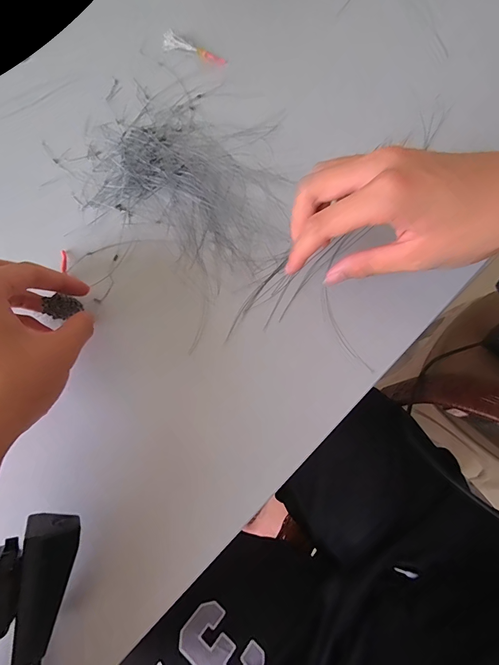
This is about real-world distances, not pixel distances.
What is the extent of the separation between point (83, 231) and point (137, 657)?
452mm

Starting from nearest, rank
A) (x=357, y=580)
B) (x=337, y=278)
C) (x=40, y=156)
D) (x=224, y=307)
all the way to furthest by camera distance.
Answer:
(x=337, y=278)
(x=224, y=307)
(x=40, y=156)
(x=357, y=580)

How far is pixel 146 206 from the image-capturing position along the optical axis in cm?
33.0

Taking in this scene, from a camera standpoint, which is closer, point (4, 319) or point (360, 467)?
point (4, 319)

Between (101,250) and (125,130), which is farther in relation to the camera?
(125,130)

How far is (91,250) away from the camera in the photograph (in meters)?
0.314

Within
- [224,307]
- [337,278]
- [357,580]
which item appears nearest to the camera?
[337,278]

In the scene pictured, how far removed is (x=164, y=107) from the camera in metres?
0.372

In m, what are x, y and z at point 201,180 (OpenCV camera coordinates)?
(-0.045, -0.145, 0.336)

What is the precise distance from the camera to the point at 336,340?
0.934 feet

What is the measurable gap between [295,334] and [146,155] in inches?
9.05

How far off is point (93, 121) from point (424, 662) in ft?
2.109

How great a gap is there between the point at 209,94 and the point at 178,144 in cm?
7.7

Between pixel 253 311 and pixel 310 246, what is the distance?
79 mm

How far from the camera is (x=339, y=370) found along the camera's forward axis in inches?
11.17

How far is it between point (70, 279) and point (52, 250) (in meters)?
0.058

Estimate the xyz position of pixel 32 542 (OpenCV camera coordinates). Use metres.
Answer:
(-0.120, 0.116, 0.194)

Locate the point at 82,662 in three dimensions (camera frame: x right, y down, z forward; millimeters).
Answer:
(-103, 204, 217)

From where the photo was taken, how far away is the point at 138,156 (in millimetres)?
345

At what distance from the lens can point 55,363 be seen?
0.709 feet

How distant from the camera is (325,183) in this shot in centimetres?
23.9

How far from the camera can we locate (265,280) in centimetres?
30.4

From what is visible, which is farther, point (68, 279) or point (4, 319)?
point (68, 279)
